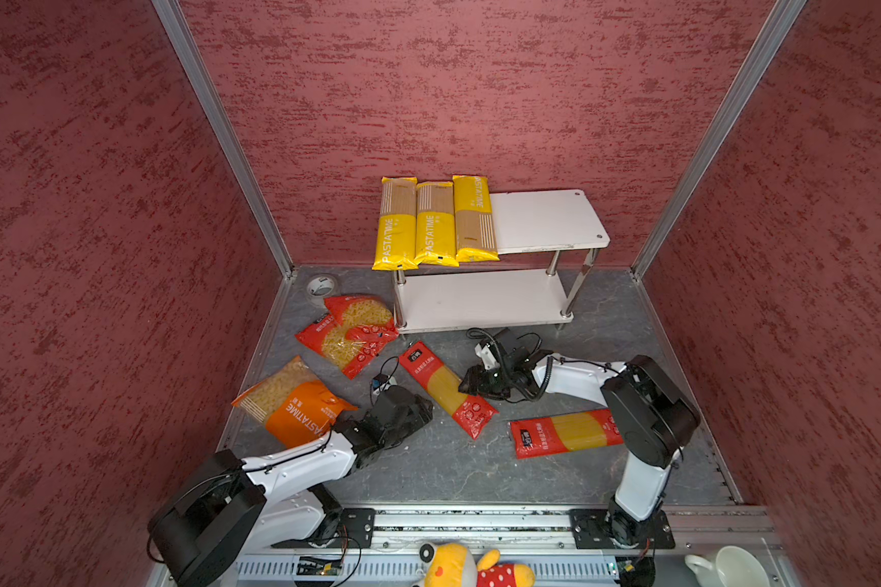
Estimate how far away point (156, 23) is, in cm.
71.6
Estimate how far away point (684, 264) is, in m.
1.044
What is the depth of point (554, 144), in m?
0.926
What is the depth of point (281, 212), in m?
1.103
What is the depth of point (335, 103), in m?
0.852
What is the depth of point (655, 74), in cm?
80.7
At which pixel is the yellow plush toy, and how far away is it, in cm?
(451, 577), 64.2 cm
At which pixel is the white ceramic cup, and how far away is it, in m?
(732, 575), 0.699 m
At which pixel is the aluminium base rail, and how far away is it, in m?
(371, 567), 0.715 m
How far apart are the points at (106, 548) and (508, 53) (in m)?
1.169
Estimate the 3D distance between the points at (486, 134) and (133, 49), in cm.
70.5
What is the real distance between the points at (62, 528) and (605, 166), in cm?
128.0
